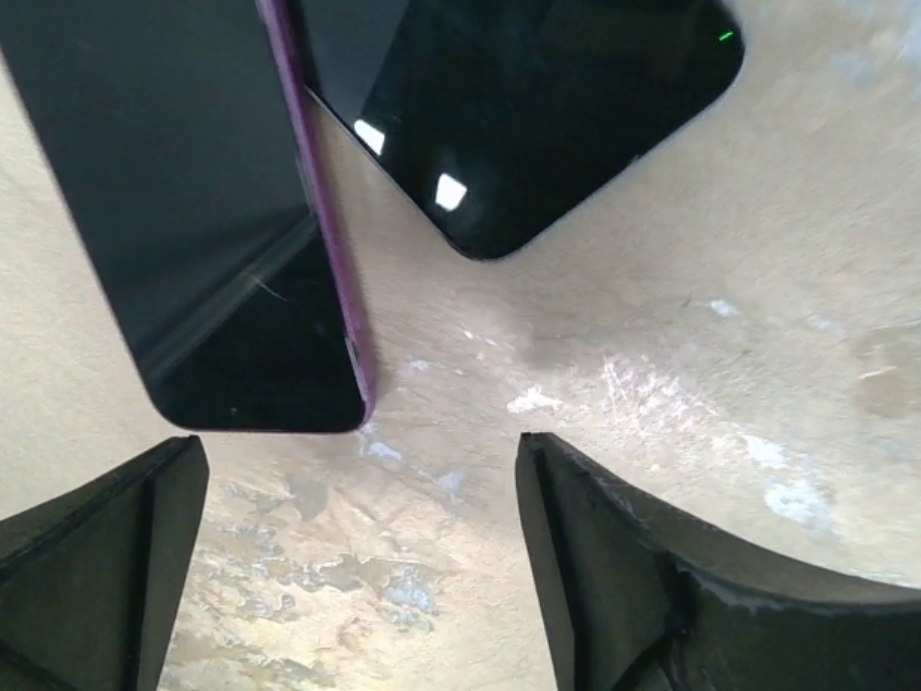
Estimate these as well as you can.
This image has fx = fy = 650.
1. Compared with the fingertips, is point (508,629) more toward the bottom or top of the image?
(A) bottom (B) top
A
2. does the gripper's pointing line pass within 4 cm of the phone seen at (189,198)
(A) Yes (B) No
B
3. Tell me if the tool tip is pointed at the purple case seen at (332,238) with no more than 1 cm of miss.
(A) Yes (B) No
B
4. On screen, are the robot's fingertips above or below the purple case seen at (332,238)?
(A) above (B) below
B
